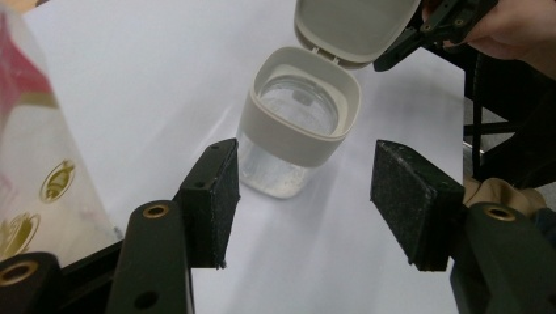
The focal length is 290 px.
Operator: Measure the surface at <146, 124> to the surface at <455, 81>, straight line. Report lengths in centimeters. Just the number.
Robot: 44
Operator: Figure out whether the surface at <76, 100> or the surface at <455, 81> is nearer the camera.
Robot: surface at <76, 100>
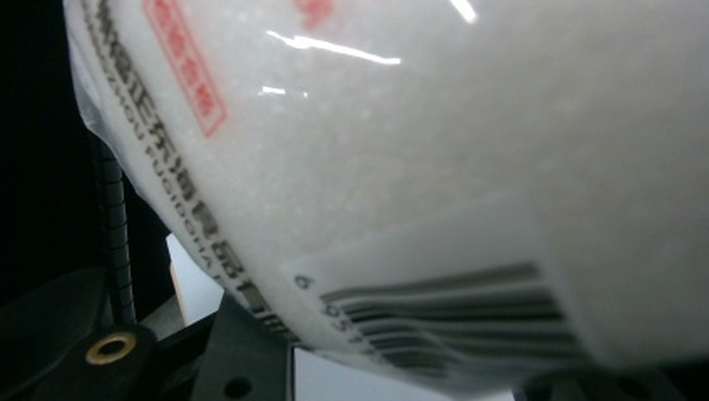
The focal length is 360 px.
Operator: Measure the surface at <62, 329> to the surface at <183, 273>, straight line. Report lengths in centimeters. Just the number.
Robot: 13
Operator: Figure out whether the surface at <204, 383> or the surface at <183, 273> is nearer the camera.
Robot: surface at <204, 383>
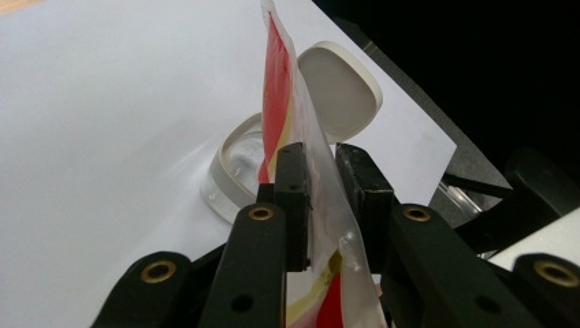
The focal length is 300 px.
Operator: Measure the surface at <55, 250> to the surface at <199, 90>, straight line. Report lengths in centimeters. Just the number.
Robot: 21
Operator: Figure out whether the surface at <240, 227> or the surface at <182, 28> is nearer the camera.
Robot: surface at <240, 227>
